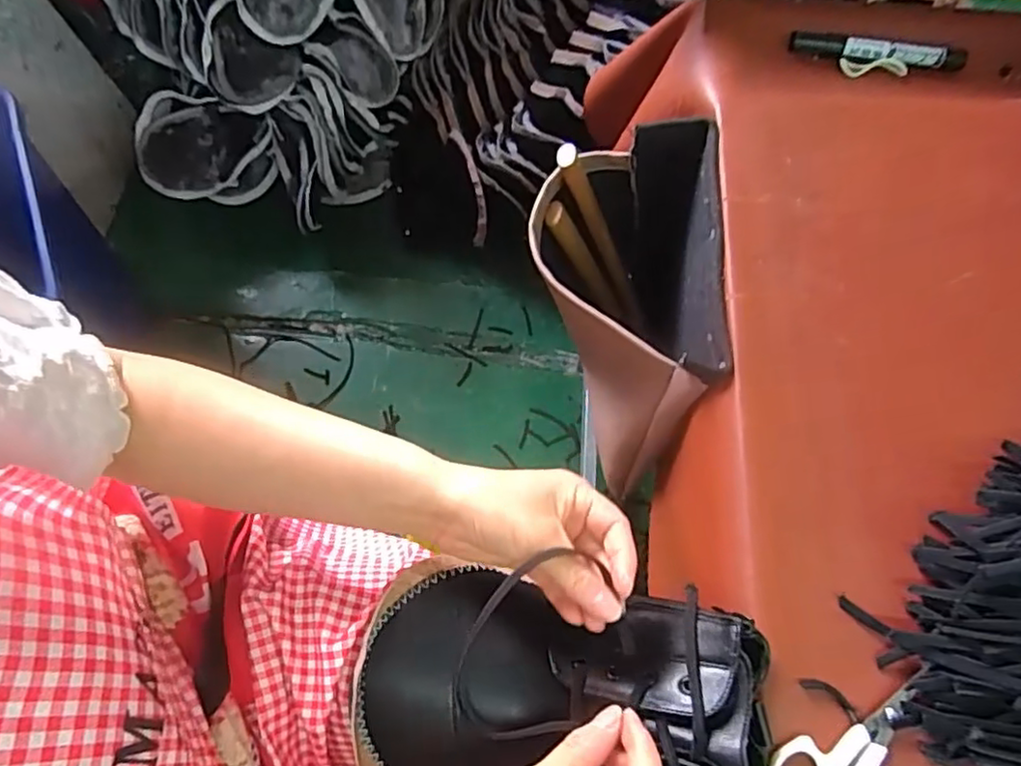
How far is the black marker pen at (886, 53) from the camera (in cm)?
51.4
